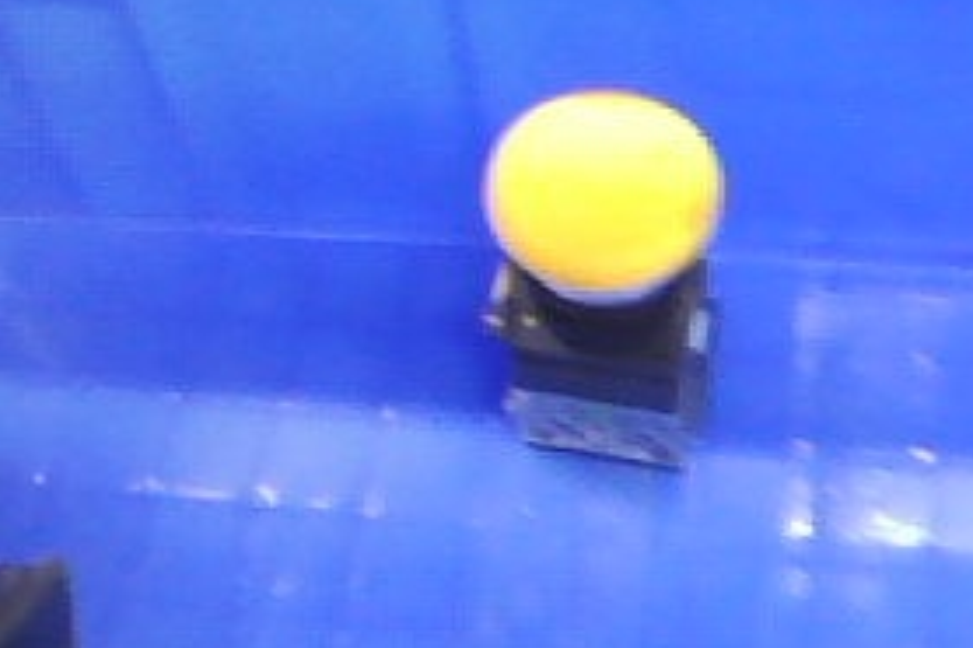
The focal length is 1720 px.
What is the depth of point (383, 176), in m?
0.354
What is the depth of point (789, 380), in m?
0.347
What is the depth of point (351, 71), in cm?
32.8
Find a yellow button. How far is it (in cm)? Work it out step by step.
Location: (600, 176)
Edge pixels: (484, 196), (719, 196)
Size in the image = 719 − 484 = 235 px
True size ≈ 3.9 cm
Depth = focal length × true size ÷ size in the image = 1720 × 3.9 ÷ 235 = 28.5 cm
